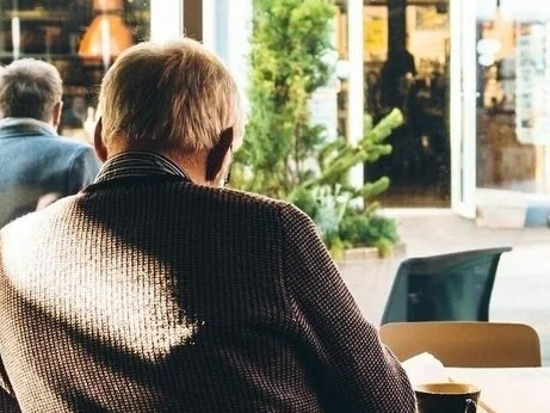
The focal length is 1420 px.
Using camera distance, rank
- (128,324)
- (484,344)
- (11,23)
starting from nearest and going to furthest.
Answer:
1. (128,324)
2. (484,344)
3. (11,23)

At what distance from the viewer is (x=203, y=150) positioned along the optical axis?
80.3 inches

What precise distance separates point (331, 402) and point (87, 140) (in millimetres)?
2530

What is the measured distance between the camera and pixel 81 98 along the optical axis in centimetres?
437

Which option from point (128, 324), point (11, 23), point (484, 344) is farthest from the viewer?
point (11, 23)

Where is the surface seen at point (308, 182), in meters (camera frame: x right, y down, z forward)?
(0.11, -0.08, 4.48)

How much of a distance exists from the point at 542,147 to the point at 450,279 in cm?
54

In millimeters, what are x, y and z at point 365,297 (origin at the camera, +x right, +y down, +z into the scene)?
(288, 289, 4523)

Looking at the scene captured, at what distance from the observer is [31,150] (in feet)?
13.7

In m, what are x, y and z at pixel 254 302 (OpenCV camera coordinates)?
(-0.03, 0.12, 1.80)

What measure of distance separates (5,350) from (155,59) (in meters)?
0.46

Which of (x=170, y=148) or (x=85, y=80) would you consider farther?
(x=85, y=80)

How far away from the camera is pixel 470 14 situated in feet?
15.1

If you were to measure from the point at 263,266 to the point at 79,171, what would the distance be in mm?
2431

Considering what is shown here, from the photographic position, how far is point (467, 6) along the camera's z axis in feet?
15.1

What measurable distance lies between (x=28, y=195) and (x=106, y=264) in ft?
7.74

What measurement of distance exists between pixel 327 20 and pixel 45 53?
2.96ft

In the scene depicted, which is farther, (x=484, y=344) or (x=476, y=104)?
(x=476, y=104)

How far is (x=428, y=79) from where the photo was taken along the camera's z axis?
180 inches

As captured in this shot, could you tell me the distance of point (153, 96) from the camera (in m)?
2.01

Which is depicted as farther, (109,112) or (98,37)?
(98,37)

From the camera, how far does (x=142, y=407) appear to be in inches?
70.5

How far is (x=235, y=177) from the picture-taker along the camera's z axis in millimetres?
4422
